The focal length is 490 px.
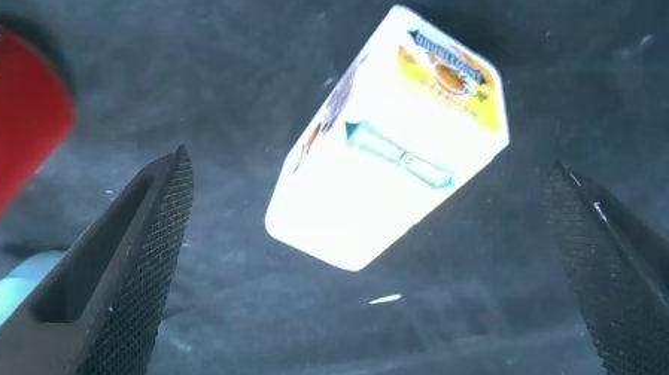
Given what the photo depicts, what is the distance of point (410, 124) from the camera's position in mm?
122

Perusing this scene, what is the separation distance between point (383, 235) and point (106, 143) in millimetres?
129

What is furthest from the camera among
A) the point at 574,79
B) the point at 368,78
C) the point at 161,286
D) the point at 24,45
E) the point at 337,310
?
the point at 337,310

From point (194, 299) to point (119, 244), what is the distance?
210 millimetres

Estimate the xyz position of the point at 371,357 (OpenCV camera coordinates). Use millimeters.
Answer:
(24, 109, 307)

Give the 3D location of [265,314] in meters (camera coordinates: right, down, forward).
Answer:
(-0.041, 0.077, 0.290)

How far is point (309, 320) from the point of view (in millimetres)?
286

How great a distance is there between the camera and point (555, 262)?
213 millimetres

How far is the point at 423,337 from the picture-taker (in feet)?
0.91

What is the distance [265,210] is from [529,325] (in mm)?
150

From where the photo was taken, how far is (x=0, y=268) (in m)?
0.30

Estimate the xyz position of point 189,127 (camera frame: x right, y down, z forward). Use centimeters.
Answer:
(-5.7, -2.4, 19.1)

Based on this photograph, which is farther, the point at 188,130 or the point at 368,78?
the point at 188,130

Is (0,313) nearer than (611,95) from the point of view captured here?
No

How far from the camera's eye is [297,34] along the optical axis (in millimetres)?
155

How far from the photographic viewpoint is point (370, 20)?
14.7 cm

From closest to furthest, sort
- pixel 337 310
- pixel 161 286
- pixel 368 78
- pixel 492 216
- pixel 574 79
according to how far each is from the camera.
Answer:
pixel 161 286 → pixel 368 78 → pixel 574 79 → pixel 492 216 → pixel 337 310

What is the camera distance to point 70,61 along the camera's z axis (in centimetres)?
17.8

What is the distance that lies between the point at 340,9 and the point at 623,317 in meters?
0.11

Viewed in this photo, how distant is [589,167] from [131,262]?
15.4cm

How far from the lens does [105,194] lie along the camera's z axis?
0.23m

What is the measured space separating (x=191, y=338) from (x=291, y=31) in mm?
249

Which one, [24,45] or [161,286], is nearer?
[161,286]
